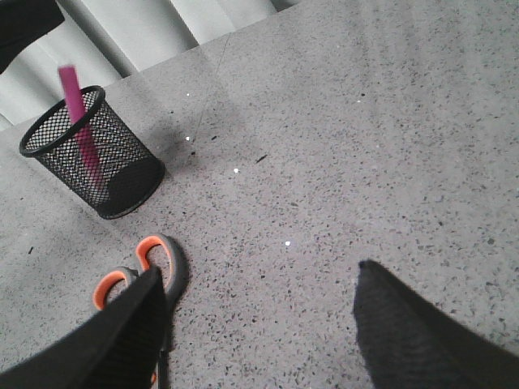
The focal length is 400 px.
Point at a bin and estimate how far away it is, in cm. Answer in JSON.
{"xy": [122, 173], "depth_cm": 37.2}
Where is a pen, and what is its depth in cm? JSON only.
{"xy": [75, 109], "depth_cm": 34.7}
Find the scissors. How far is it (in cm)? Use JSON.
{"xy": [166, 262], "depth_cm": 31.0}
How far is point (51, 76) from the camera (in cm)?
69.5
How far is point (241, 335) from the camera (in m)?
0.235
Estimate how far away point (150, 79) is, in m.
0.595
